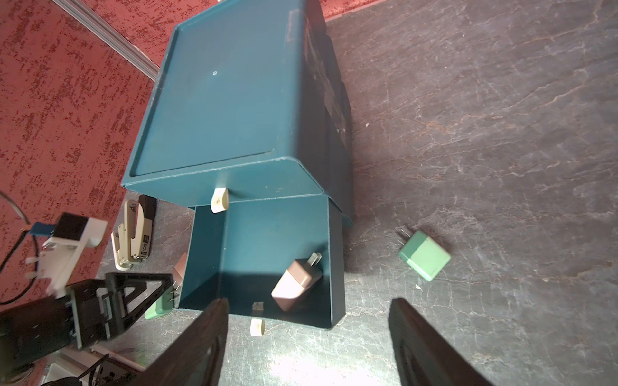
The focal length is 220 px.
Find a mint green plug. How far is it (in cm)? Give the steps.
Position in the image: (423, 255)
Opposite edges: (413, 268), (435, 242)
Span in the image = √((435 − 413)² + (268 − 242)²) = 34 px
True span ≈ 4.0 cm
Depth = focal length × true span / span in the image = 220 × 4.0 / 34 = 25.9 cm
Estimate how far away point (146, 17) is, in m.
0.586
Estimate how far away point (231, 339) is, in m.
0.353
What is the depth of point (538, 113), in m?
0.288
